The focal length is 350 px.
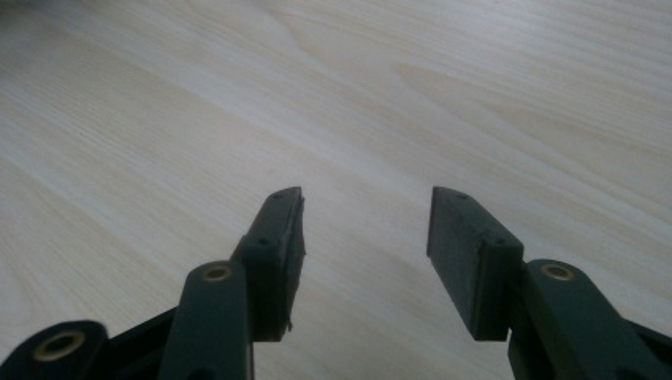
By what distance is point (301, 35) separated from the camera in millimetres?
180

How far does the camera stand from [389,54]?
17.0 centimetres

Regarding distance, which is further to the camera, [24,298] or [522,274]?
[24,298]

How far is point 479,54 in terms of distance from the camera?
168 mm

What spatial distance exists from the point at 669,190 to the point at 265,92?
179 mm

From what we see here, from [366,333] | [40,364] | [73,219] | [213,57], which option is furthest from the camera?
[213,57]

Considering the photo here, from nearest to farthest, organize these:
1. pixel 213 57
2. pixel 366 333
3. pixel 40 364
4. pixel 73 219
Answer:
1. pixel 40 364
2. pixel 366 333
3. pixel 73 219
4. pixel 213 57

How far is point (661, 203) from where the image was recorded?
0.137 metres

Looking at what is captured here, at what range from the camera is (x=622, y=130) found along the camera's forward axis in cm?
14.9

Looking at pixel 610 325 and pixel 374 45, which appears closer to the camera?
pixel 610 325

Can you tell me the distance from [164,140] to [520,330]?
163mm

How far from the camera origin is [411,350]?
12.6cm

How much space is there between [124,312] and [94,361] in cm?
9.4

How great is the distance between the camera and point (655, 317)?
0.123 metres

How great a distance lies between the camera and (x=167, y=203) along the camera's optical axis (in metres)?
0.152

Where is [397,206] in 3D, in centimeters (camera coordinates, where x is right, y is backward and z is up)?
(2.6, -14.5, -0.7)

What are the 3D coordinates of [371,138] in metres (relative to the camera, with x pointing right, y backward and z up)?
(0.016, -0.155, 0.023)

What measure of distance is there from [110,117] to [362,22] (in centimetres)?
13.8

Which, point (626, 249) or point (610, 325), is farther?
point (626, 249)

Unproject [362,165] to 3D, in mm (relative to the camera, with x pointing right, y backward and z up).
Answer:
(12, -151, 11)

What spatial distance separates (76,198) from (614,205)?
23.4 centimetres

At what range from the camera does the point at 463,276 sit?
7.7cm

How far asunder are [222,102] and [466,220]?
5.36 inches
